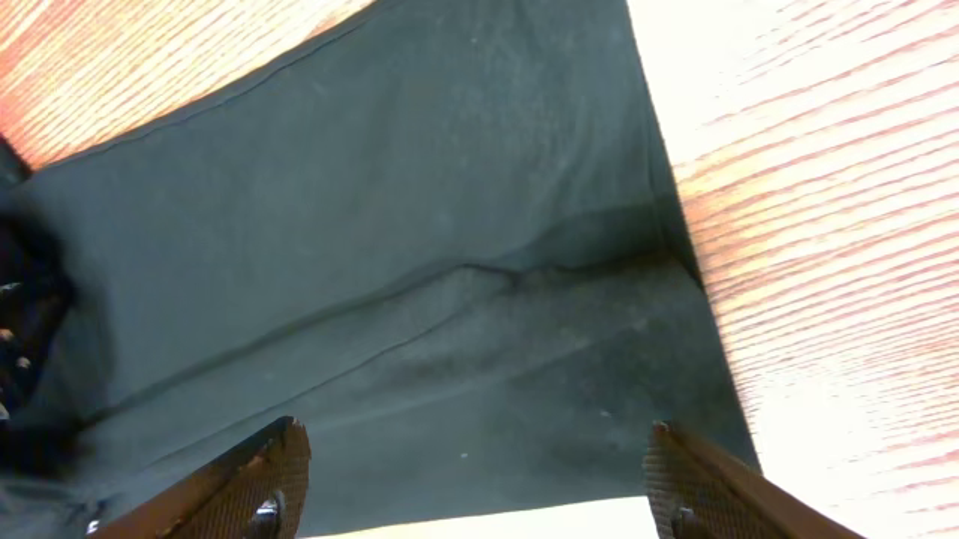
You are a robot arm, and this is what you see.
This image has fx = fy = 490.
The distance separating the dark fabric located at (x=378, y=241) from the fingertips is 6.9 inches.
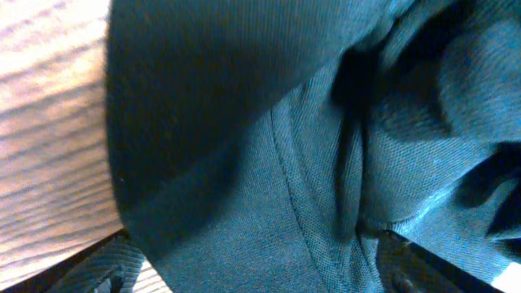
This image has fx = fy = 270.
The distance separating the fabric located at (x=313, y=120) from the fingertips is 1.9 inches.
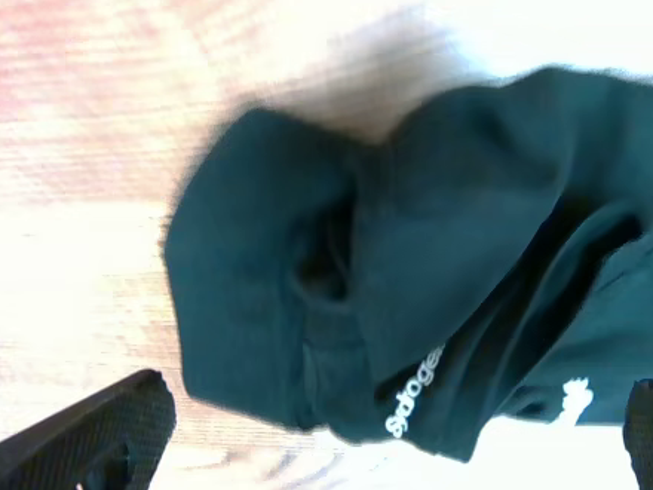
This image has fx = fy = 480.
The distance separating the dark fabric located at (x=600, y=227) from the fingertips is 6.6 inches.
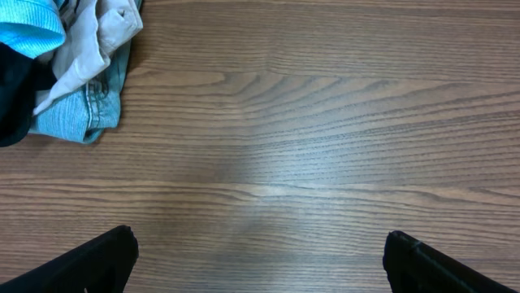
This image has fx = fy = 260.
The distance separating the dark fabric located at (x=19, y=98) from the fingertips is 9.8 inches.
